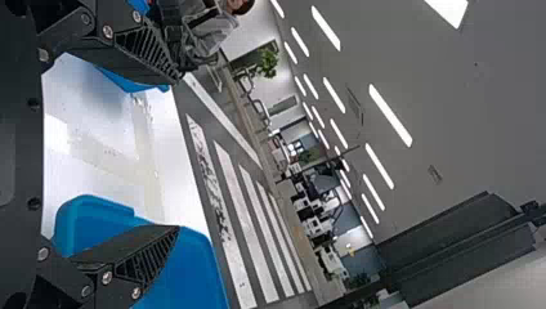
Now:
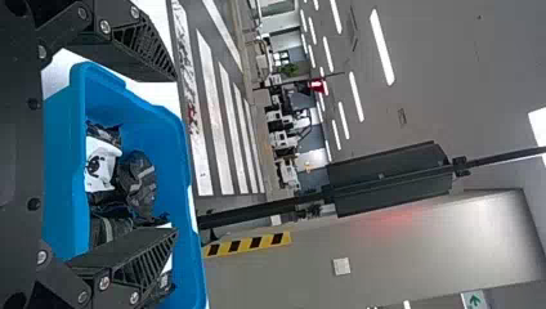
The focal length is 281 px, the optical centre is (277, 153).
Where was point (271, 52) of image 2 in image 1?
[284, 144]
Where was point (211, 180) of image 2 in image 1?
[252, 289]
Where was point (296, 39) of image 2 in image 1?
[305, 127]
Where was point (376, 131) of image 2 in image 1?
[412, 195]
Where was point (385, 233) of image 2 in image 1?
out of view
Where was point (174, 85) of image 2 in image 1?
[196, 197]
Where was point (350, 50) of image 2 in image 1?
[359, 125]
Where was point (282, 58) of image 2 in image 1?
[296, 147]
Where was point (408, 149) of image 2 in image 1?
[463, 207]
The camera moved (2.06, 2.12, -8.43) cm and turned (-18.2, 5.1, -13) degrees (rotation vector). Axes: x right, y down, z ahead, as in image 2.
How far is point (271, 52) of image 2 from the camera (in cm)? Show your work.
Same point in image 1: (284, 144)
Lens distortion: small
With the camera's turn undone = (284, 144) rotated by (18.2, -5.1, 13) degrees = (271, 50)
Shift in y = 50 - 52 = -2 px, too small to triangulate
Estimated depth ≈ 795.3 cm
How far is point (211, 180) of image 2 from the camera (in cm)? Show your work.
Same point in image 1: (252, 289)
Lens distortion: small
With the camera's turn undone = (252, 289) rotated by (18.2, -5.1, 13) degrees = (212, 182)
Shift in y = 182 - 180 = 2 px, too small to triangulate
Estimated depth ≈ 315.8 cm
